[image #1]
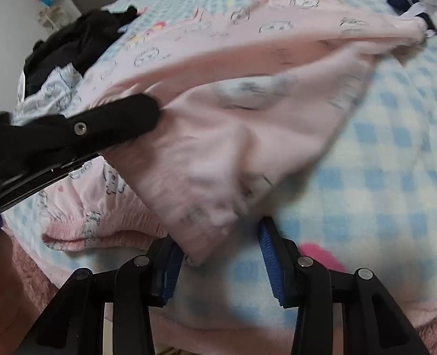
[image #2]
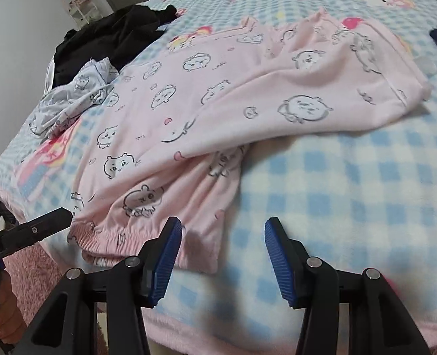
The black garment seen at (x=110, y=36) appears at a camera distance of 377mm.
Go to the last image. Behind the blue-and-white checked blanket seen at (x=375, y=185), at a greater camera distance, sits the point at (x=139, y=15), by 259mm.
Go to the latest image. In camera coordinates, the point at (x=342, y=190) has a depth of 115mm.
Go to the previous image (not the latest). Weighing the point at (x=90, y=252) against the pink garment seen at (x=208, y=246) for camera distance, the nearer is the pink garment seen at (x=208, y=246).
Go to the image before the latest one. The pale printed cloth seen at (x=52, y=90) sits 302mm from the camera.
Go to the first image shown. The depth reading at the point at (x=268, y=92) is 111mm.
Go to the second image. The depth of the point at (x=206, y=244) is 134mm.
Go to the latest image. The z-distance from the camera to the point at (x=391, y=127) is 115mm.
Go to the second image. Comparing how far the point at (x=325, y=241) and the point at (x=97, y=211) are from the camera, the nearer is the point at (x=325, y=241).
